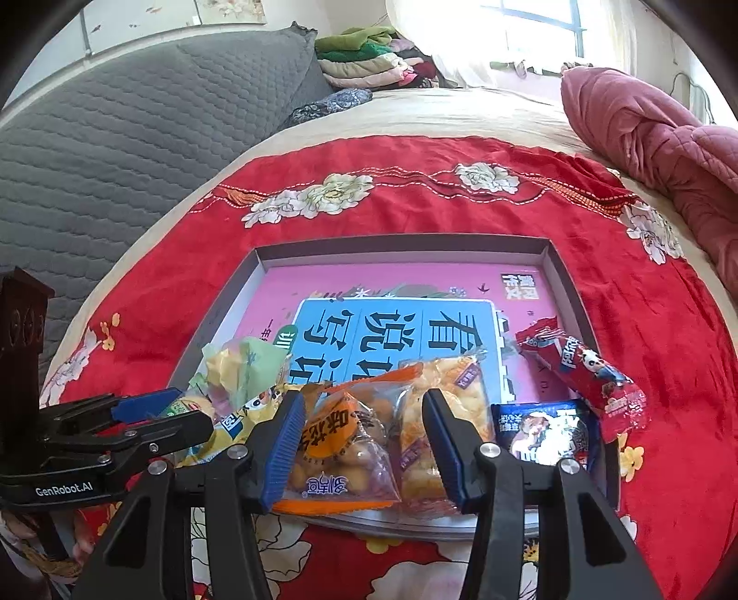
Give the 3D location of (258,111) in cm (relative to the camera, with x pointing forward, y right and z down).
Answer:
(81.6, -41.7, -82.4)

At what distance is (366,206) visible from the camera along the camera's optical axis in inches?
13.11

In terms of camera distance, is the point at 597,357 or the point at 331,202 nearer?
the point at 597,357

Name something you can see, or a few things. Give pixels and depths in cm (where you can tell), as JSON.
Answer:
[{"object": "dark blue packet", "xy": [544, 429], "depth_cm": 12.2}, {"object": "pink quilt", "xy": [655, 143]}, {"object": "red floral cloth", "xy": [461, 222], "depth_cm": 28.2}, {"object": "pink book", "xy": [415, 282], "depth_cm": 24.6}, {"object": "shallow grey box", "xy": [401, 245], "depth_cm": 25.4}, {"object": "long red packet", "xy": [581, 369], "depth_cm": 12.3}]

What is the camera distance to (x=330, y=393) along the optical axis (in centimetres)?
15.1

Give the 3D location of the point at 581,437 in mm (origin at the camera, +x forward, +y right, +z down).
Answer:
(112, 117, 62)

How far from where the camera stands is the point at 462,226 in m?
0.278

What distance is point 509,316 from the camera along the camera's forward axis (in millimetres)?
204

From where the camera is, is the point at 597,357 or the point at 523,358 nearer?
the point at 597,357

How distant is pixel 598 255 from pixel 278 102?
4.147 feet

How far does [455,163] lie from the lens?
1.247ft

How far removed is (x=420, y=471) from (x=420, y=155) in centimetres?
46.9

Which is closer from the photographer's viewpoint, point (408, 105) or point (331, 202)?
point (331, 202)

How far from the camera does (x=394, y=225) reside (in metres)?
0.300

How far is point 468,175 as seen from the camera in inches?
13.47

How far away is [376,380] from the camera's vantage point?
15.4cm

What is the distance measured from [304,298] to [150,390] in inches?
7.29

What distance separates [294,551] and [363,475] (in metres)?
0.078
